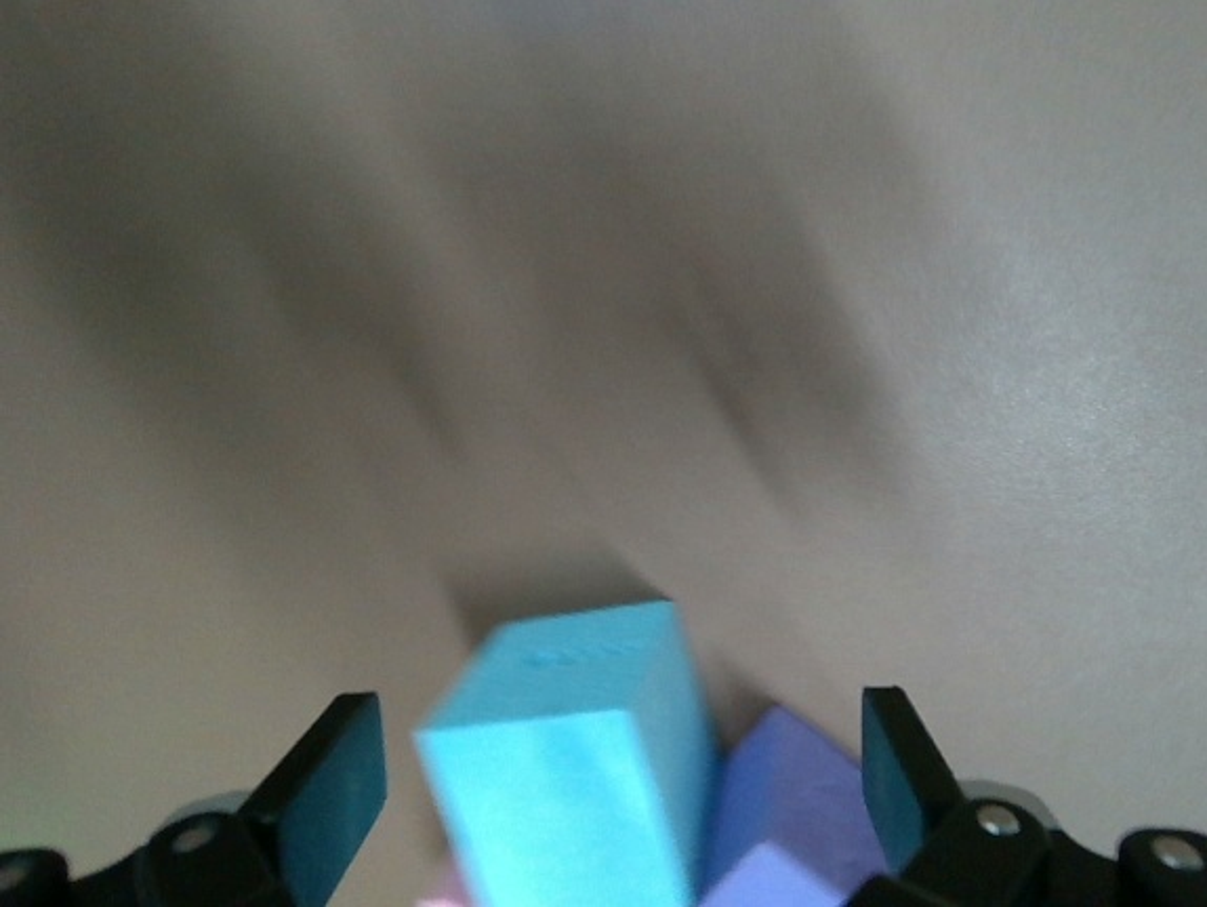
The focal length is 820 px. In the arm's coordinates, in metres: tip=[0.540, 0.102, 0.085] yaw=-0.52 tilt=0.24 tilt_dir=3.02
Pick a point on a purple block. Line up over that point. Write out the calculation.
Purple block: at (791, 838)
Going straight down, the gripper lands at: (701, 545)
Error right in the picture ~ 0.031 m
Error up in the picture ~ -0.057 m
Picture right, in the arm's axes = (cos(yaw), sin(yaw)) = (cos(-0.52), sin(-0.52)) = (0.868, -0.497)
Picture up, in the arm's axes = (-sin(yaw), cos(yaw)) = (0.497, 0.868)
Move = error right * picture right + error up * picture up = 0.031 * (0.868, -0.497) + (-0.057) * (0.497, 0.868) = (-0.001, -0.065) m
Goal = tip + move = (0.540, 0.102) + (-0.001, -0.065) = (0.539, 0.037) m
Distance to move = sqrt((-0.001)**2 + (-0.065)**2) = 0.065 m
Lined up to begin with (within 0.02 m)? 0.065 >= 0.02, so no
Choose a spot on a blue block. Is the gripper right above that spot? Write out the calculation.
Blue block: at (568, 754)
Going straight down, the gripper lands at: (701, 545)
Error right in the picture ~ -0.024 m
Error up in the picture ~ -0.035 m
Picture right, in the arm's axes = (cos(yaw), sin(yaw)) = (cos(-0.52), sin(-0.52)) = (0.868, -0.497)
Picture up, in the arm's axes = (-sin(yaw), cos(yaw)) = (0.497, 0.868)
Move = error right * picture right + error up * picture up = -0.024 * (0.868, -0.497) + (-0.035) * (0.497, 0.868) = (-0.038, -0.018) m
Goal = tip + move = (0.540, 0.102) + (-0.038, -0.018) = (0.502, 0.084) m
Distance to move = sqrt((-0.038)**2 + (-0.018)**2) = 0.042 m
Lined up (within 0.02 m)? 0.042 >= 0.02, so no
